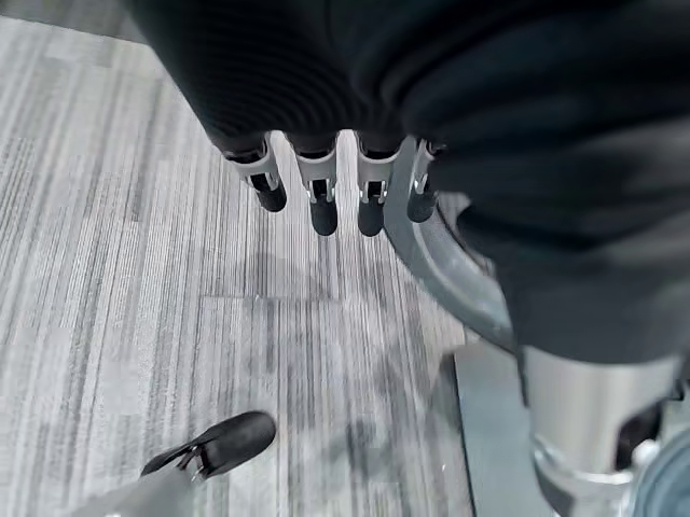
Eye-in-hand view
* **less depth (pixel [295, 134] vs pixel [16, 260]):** pixel [295, 134]
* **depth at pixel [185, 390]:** 45 cm
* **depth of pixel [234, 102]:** 6 cm
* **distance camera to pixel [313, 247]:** 58 cm
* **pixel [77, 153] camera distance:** 50 cm
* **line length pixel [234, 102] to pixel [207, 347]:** 47 cm
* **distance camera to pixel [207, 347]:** 48 cm
